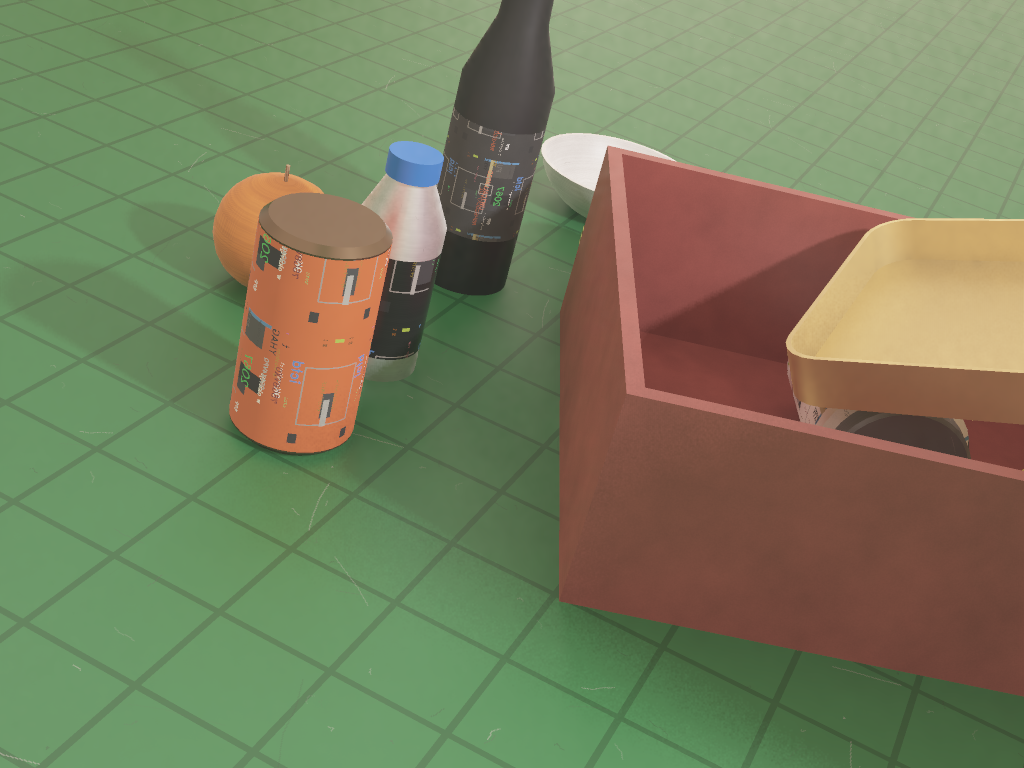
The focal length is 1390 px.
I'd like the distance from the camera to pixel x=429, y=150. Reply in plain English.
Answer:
Approximately 75.8 centimeters.
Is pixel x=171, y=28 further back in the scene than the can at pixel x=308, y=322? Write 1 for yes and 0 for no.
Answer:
1
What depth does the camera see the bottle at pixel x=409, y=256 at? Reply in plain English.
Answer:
It's roughly 75.6 centimeters from the lens.
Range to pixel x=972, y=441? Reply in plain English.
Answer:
89.7 centimeters from the camera.
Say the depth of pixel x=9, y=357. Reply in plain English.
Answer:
It's about 73.2 centimeters away.
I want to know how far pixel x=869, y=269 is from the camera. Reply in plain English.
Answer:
I'd estimate 85.0 centimeters.
